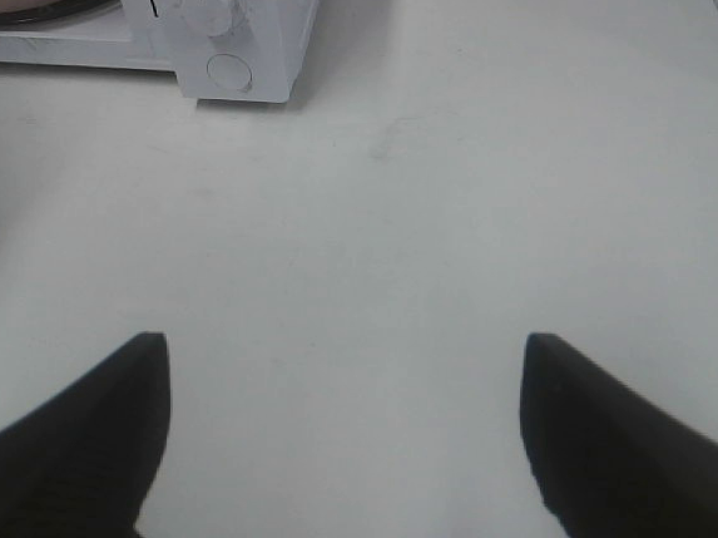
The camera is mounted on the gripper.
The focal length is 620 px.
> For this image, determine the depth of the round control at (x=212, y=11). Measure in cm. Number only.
44.7
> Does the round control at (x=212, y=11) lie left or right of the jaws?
left
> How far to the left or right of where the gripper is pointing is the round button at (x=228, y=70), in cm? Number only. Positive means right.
-8.7
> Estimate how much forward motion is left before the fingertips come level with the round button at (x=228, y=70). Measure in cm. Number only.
41.5
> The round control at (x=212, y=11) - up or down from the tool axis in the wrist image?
up
